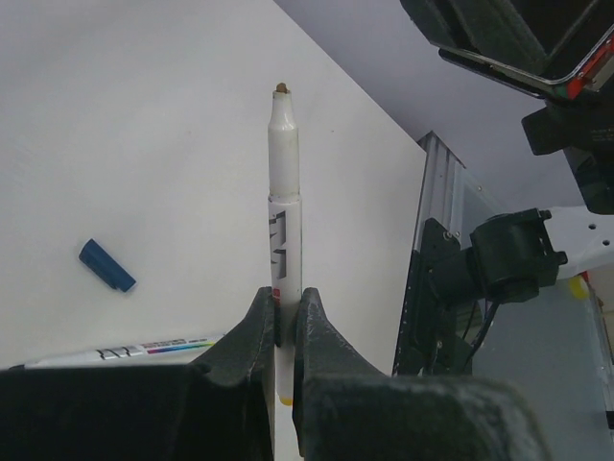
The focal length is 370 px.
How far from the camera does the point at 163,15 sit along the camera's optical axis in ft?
1.25

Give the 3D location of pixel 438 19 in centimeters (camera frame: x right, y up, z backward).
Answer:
(3.9, 6.6, -11.3)

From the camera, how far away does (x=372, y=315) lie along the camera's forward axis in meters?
0.40

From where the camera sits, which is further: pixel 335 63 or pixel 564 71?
pixel 335 63

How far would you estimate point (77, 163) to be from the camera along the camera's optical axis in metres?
0.27

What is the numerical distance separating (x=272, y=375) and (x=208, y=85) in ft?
1.20

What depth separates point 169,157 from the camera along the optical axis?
0.32 m

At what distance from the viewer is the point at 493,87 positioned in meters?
0.57

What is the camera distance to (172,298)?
0.28 meters

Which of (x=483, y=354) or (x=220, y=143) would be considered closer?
(x=220, y=143)

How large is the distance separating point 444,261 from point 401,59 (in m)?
0.33

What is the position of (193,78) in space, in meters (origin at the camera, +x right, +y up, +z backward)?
(-0.119, 0.157, -0.374)

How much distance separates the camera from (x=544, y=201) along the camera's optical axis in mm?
692

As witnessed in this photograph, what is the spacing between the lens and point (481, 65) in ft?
0.41

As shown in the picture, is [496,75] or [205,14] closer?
[496,75]

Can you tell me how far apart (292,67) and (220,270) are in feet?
1.01

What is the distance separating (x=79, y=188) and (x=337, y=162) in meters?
0.29

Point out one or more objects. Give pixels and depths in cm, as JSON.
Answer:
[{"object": "uncapped pen", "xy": [284, 191], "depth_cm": 10.3}]
